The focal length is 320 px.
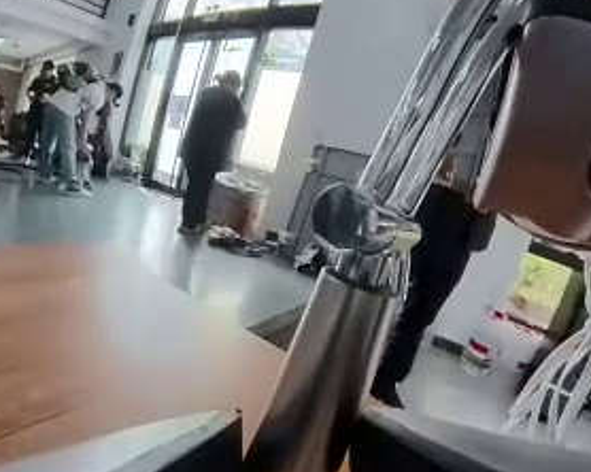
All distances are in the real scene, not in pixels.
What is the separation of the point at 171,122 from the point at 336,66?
9.309ft

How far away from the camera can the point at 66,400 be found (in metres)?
0.253

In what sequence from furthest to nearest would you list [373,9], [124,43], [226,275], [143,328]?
[124,43], [373,9], [226,275], [143,328]

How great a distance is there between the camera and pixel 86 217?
2.529 metres

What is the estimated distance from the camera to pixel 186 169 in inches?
116.47

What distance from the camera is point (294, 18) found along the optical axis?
3.528 metres

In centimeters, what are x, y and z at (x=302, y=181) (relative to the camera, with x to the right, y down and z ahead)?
(7.3, -53.4, 313.4)

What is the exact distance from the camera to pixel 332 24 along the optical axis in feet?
9.789

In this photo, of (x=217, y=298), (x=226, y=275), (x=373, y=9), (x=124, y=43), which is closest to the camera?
(x=217, y=298)

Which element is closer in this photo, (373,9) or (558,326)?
(558,326)

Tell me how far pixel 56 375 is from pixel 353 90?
3.141m

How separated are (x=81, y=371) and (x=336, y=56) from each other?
132.25 inches

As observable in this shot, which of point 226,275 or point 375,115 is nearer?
point 226,275

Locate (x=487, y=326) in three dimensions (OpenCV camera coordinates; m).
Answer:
(1.699, 0.782, 2.522)

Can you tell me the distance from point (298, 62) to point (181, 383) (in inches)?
156.83

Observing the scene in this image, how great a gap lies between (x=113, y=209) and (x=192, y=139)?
1094 mm

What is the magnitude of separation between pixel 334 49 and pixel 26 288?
332.2 cm

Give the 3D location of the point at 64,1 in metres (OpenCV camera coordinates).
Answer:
(-3.964, -4.139, 4.210)

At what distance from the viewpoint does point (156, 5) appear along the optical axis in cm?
471.4

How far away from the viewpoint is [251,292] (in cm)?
202.1

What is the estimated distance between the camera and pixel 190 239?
2.788 metres

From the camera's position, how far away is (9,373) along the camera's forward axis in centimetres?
25.1

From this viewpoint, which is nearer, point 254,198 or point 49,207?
point 49,207
